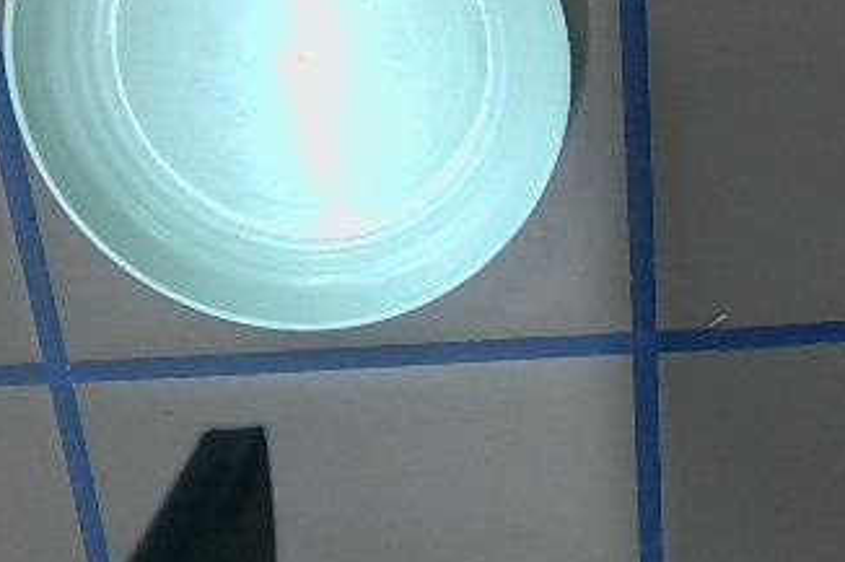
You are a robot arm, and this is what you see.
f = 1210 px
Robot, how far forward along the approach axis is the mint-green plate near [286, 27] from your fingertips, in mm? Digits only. 286
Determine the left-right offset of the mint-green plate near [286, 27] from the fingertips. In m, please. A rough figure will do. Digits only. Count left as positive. 0.11
